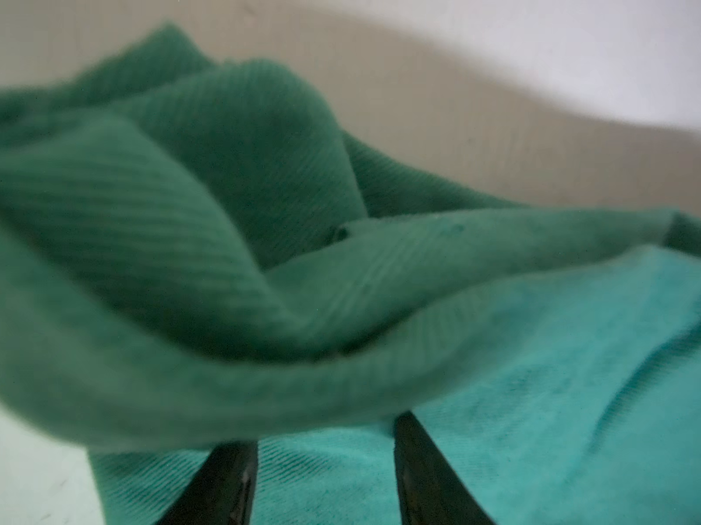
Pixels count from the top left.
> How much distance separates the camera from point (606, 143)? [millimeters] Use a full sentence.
The camera sees point (606, 143) at a depth of 105 millimeters.
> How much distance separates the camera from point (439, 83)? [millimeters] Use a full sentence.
The camera sees point (439, 83) at a depth of 84 millimeters.
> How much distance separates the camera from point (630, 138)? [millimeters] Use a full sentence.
The camera sees point (630, 138) at a depth of 107 millimeters.
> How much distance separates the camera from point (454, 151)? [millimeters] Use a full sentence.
The camera sees point (454, 151) at a depth of 92 millimeters.
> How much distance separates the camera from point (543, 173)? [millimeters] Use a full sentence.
The camera sees point (543, 173) at a depth of 103 millimeters.
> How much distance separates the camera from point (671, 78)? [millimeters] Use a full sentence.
The camera sees point (671, 78) at a depth of 103 millimeters.
